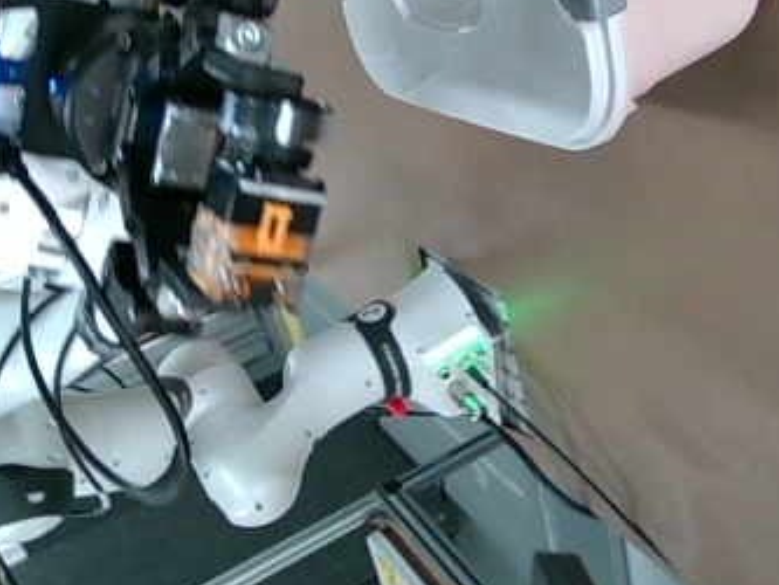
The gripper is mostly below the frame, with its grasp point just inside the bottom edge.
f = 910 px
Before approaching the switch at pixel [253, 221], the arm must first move 1.6 cm left and 4.8 cm up.
